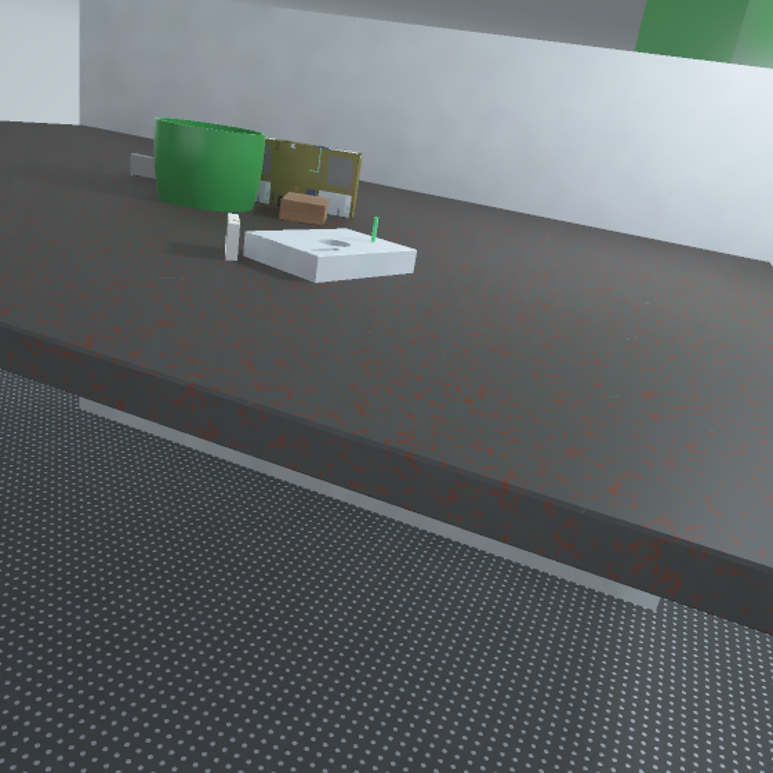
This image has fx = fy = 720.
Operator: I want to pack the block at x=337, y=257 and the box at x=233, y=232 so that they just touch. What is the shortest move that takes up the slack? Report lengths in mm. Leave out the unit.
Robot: 6
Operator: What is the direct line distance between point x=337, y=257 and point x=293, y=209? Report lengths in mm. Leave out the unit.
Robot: 291
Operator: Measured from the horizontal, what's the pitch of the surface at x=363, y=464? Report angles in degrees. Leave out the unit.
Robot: 90
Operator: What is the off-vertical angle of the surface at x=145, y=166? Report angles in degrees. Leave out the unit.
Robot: 1
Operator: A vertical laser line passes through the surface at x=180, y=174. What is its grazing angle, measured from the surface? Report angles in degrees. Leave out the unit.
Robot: 6
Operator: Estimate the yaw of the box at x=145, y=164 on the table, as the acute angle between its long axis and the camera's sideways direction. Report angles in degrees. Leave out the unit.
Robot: 24
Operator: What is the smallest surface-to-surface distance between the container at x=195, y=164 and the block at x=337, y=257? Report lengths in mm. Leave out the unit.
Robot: 194
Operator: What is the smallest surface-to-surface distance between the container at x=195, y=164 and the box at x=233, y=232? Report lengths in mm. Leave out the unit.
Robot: 208
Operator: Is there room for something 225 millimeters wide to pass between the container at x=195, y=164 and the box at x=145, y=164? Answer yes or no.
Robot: no
